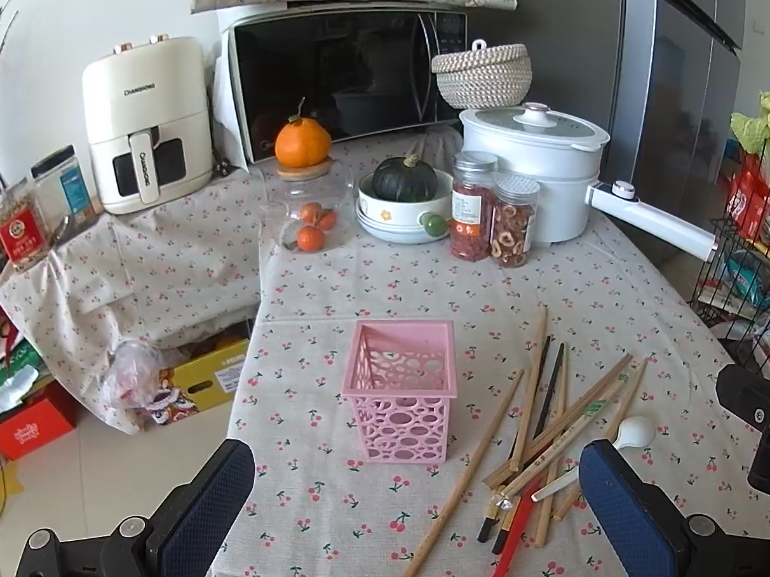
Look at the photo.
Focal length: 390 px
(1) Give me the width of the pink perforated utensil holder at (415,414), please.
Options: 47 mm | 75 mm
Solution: 75 mm
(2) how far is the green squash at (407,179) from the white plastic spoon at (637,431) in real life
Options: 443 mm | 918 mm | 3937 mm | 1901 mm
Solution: 443 mm
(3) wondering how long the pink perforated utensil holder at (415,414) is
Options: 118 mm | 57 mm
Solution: 118 mm
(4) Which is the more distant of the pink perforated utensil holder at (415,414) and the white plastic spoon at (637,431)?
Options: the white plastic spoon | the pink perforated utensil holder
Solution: the white plastic spoon
